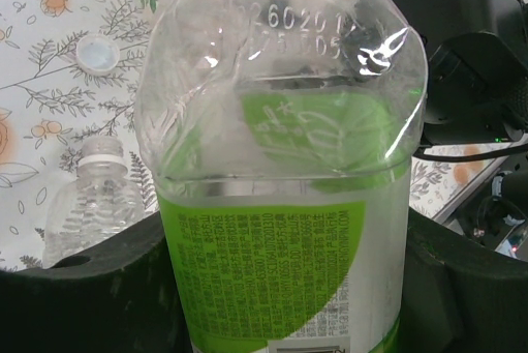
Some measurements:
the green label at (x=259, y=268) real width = 1.3 in
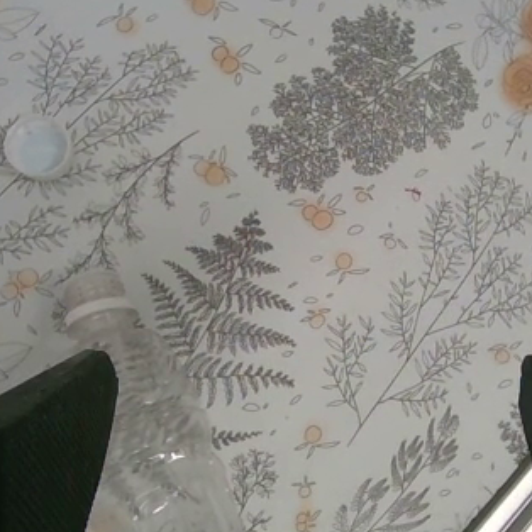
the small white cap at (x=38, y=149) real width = 1.3 in
